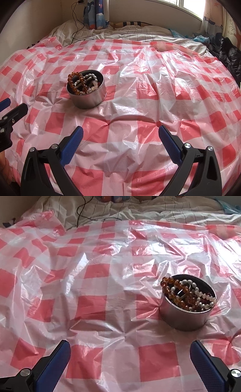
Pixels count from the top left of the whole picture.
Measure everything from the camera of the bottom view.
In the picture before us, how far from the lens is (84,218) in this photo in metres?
0.667

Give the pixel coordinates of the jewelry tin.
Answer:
(187, 309)

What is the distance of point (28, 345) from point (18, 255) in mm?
222

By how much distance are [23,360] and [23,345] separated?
2.4 centimetres

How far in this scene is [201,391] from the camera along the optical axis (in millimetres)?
145

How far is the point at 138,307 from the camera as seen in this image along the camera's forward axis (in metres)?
0.267

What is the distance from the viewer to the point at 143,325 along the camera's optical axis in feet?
0.792

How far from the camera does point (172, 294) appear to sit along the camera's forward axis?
0.227 metres

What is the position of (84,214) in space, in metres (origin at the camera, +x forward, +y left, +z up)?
(0.667, 0.187, 0.405)

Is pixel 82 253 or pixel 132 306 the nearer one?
pixel 132 306

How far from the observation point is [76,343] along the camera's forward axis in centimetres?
22.2

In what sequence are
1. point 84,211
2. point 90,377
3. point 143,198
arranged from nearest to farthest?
point 90,377
point 84,211
point 143,198

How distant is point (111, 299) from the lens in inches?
10.90

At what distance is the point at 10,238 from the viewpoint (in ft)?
1.040

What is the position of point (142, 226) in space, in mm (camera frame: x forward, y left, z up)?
(541, -83, 270)

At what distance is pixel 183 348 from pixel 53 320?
23.3 cm

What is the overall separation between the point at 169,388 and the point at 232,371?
12.9 cm

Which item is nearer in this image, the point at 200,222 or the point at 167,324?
the point at 167,324
